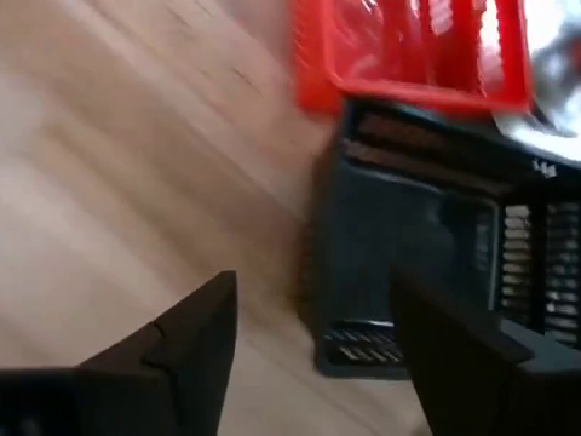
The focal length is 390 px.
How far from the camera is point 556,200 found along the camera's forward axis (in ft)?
0.796

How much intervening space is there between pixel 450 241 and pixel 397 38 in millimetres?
125

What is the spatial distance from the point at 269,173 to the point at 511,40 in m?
0.173

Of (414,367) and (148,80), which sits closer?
(414,367)

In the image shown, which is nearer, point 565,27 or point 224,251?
point 224,251

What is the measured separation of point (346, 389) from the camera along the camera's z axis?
0.205 m

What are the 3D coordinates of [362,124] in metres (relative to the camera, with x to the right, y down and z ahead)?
(0.036, -0.047, 0.200)

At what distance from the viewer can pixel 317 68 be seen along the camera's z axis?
194 millimetres

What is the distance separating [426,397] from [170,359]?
0.187 ft

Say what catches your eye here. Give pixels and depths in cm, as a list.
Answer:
- red basket (409, 55): 23.6 cm

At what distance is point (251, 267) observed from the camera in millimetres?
193

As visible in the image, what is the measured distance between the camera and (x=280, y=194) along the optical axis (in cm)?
20.4

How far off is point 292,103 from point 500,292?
6.84 inches

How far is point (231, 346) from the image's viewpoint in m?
0.094

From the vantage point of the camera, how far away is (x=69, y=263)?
0.164 m

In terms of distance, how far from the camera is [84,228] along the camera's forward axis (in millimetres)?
168

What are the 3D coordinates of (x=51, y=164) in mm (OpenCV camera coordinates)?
(-102, -23, 165)
